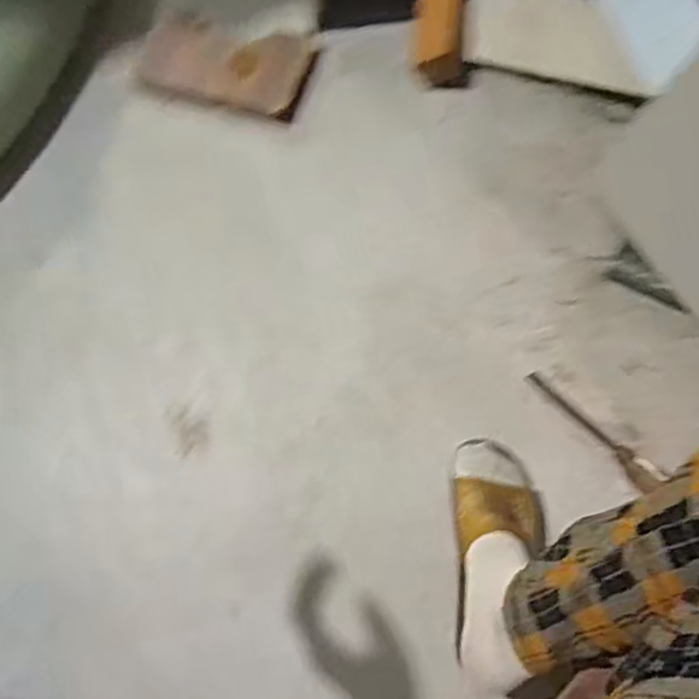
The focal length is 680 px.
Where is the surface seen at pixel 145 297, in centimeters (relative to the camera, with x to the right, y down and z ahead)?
(-23.5, -6.0, 79.4)

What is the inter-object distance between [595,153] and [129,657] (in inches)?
28.34

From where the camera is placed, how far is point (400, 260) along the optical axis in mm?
794

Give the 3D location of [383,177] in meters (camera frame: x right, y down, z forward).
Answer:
(0.041, -0.206, 0.818)

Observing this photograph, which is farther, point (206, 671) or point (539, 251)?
point (539, 251)

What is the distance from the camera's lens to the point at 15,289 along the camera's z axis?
79.9cm

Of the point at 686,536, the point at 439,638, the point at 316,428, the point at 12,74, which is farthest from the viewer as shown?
the point at 12,74

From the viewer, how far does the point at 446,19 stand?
2.662 feet

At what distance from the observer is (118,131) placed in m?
0.857

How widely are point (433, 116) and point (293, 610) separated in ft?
1.906

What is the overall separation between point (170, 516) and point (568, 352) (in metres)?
0.456

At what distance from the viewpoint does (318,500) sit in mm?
722

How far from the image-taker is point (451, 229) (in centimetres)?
79.2

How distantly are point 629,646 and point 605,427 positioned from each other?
0.285 metres

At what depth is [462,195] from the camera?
79.7 centimetres

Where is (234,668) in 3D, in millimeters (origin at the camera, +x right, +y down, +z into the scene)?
(-112, 312, 670)

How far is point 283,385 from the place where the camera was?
2.523 ft

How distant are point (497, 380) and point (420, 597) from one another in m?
0.239

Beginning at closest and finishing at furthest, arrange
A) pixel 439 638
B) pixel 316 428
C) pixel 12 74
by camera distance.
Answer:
pixel 439 638
pixel 316 428
pixel 12 74

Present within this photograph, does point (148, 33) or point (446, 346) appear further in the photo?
point (148, 33)

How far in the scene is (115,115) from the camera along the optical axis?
862 millimetres

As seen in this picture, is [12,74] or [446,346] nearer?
[446,346]

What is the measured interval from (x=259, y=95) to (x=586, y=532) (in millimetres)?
633
